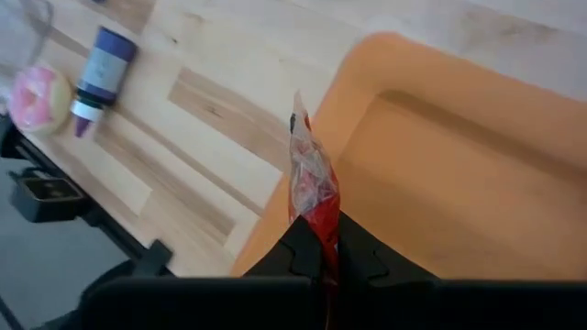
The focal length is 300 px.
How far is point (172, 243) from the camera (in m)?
0.290
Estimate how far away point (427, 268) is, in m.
0.201
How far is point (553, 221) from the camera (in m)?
0.182
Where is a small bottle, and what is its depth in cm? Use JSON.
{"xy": [113, 53], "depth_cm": 30.4}
